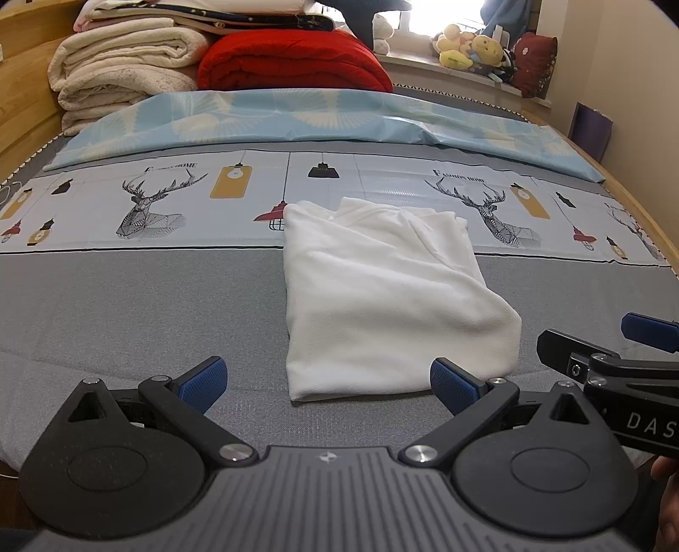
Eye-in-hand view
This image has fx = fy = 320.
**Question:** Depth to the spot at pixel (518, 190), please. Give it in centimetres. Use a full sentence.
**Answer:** In this image, the depth of the spot at pixel (518, 190) is roughly 62 cm.

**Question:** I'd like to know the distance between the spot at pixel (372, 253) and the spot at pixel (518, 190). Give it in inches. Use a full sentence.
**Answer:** The distance of the spot at pixel (372, 253) from the spot at pixel (518, 190) is about 20 in.

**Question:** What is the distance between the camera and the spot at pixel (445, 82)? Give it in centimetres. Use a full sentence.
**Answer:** The spot at pixel (445, 82) appears at a camera distance of 118 cm.

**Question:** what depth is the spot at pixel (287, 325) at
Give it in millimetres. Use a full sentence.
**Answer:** Measured from the camera, the spot at pixel (287, 325) is 313 mm away.

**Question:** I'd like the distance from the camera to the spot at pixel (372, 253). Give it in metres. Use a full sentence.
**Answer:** From the lens, the spot at pixel (372, 253) is about 0.36 m away.

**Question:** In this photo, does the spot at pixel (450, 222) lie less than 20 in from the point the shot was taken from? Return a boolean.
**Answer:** true

